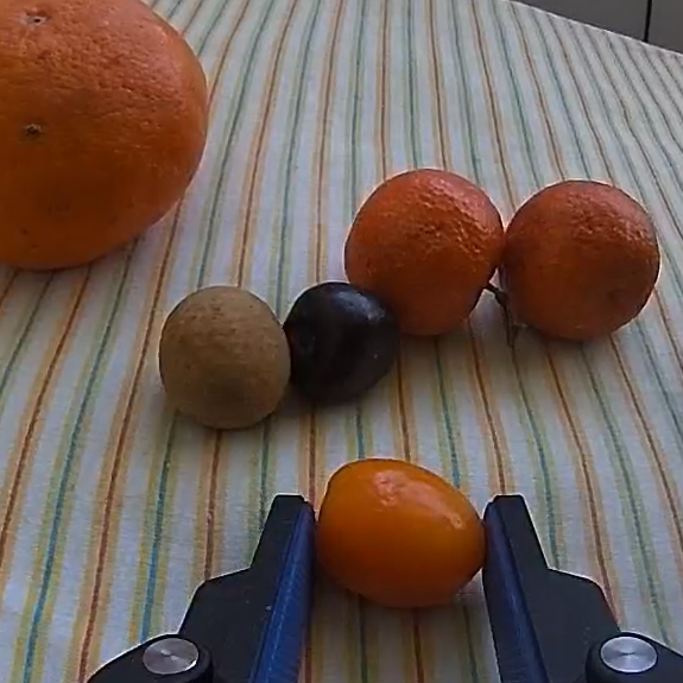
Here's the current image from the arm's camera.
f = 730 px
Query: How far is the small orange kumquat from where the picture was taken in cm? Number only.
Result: 10.7
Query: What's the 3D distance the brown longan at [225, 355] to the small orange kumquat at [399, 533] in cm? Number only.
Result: 4.3
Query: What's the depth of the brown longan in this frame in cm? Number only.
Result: 12.4
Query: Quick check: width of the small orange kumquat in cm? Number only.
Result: 2.6
